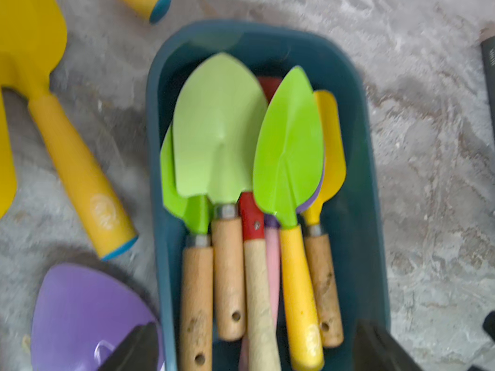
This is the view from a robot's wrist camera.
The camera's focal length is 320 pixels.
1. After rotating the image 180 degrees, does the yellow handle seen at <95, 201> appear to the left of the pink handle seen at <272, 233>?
No.
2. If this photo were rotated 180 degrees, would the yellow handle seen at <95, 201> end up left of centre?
No.
